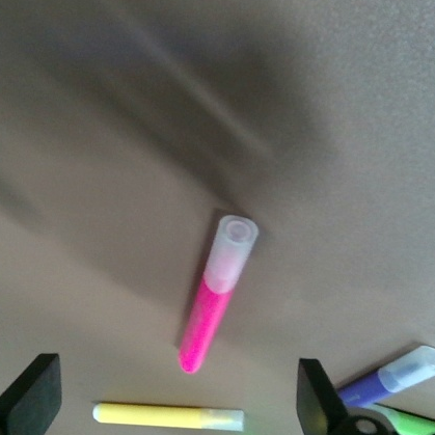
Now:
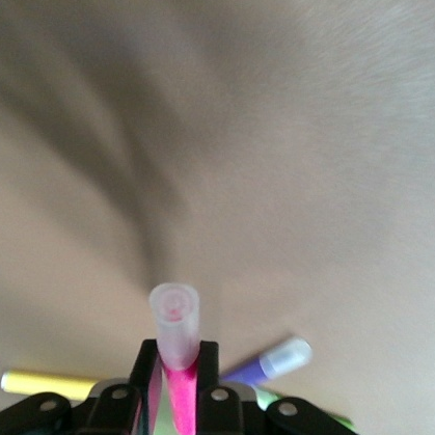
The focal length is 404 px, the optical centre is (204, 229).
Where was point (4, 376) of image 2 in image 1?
[96, 409]
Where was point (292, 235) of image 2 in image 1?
[420, 225]
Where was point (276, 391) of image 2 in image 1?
[395, 406]
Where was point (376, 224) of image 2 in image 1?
out of view
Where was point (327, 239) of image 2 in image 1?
out of view
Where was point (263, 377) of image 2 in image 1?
[383, 391]
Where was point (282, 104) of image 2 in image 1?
[412, 55]
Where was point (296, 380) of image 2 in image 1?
[420, 393]
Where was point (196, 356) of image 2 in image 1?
on the gripper
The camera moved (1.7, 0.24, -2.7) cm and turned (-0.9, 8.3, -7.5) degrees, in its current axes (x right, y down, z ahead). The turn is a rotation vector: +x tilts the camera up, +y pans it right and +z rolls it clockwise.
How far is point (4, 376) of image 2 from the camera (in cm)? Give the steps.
Match in image 1: (96, 409)
Lens distortion: small
Corrected for the turn = (96, 409) rotated by (0.9, -8.3, 7.5) degrees = (8, 391)
Shift in y = 391 − 376 = 15 px
Pixels from centre = 391 − 229 = 162 px
Depth = (focal length × move down − pixels from centre × move ahead) / shift = (404 × 0.24 − 162 × (-2.7)) / 15 = (96.96 − (-437.4)) / 15 = 534.36 / 15 = 35.6 cm
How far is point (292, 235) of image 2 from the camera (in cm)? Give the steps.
Match in image 1: (420, 225)
Lens distortion: small
Corrected for the turn = (420, 225) rotated by (0.9, -8.3, 7.5) degrees = (349, 242)
Shift in x = 349 − 292 = 57 px
Pixels from centre = 349 − 204 = 145 px
Depth = (focal length × move right − pixels from centre × move ahead) / shift = (404 × 1.7 − 145 × (-2.7)) / 57 = (686.8 − (-391.5)) / 57 = 1078.3 / 57 = 18.9 cm
